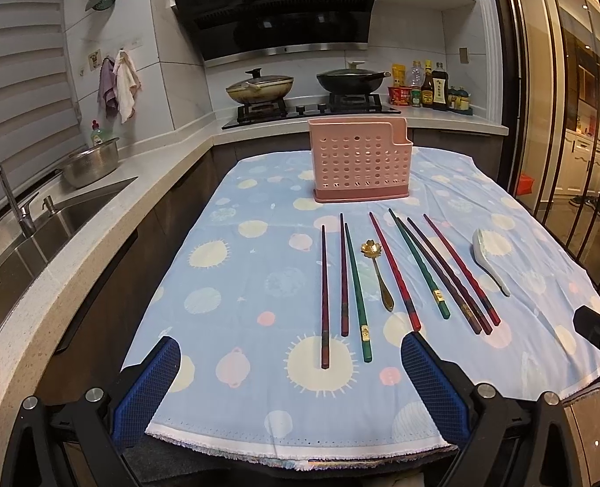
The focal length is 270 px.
Operator: How far off is the spot at pixel (202, 218) from whoever took this picture? I need it in inches. Round it. Number only.
Robot: 19
Operator: So how far away from us is the spot at pixel (78, 224) in this picture? I need it in inches. Round it. Number only.
Robot: 25
Operator: From the camera's point of view, is the spot at pixel (468, 107) or the spot at pixel (309, 449) farther away?
Robot: spot at pixel (468, 107)
Operator: Tell me the distance from the viewpoint to the spot at pixel (487, 165). I need it in inches. Round it. Number only.
Robot: 40
Operator: How far off is the spot at pixel (68, 234) from whoever took this picture? I need it in inches. Round it. Number only.
Robot: 25
Operator: Please report the distance between the lens and the spot at pixel (378, 252). I need it in inches. Round it. Number only.
Robot: 14
